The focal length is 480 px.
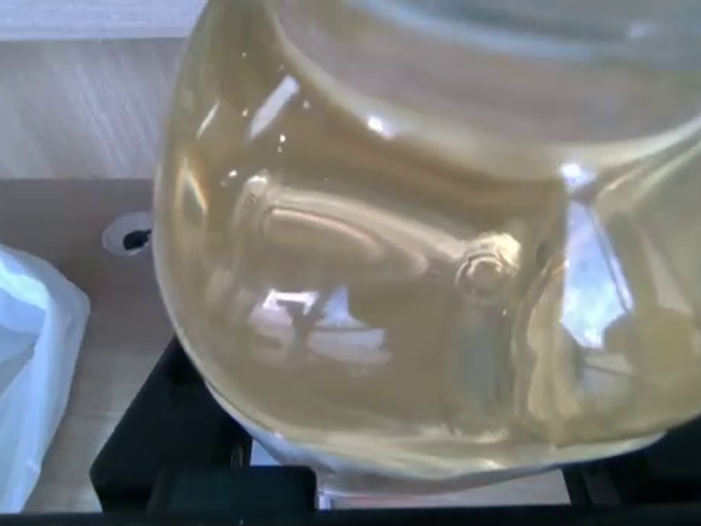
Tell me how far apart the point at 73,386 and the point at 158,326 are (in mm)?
79

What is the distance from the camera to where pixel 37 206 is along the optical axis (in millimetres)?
519

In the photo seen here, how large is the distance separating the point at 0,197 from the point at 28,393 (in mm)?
321

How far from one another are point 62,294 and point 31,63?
0.781 feet

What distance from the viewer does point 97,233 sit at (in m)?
0.486

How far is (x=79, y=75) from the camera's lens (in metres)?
0.440

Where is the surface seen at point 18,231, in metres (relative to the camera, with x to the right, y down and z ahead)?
(-0.355, -0.034, 0.498)

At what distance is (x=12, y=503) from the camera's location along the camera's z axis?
28.3 centimetres

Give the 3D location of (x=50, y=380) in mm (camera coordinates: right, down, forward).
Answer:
(-211, 82, 328)

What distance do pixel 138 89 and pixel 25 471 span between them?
33.3cm

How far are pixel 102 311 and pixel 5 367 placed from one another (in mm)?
85

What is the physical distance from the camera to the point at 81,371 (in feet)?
1.233

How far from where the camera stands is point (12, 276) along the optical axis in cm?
35.7

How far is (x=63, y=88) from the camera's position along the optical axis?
0.453m

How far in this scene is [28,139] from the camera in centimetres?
50.6

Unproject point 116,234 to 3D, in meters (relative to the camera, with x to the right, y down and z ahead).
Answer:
(-0.243, -0.030, 0.486)

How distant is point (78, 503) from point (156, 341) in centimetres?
13.2

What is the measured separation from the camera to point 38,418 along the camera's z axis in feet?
1.028
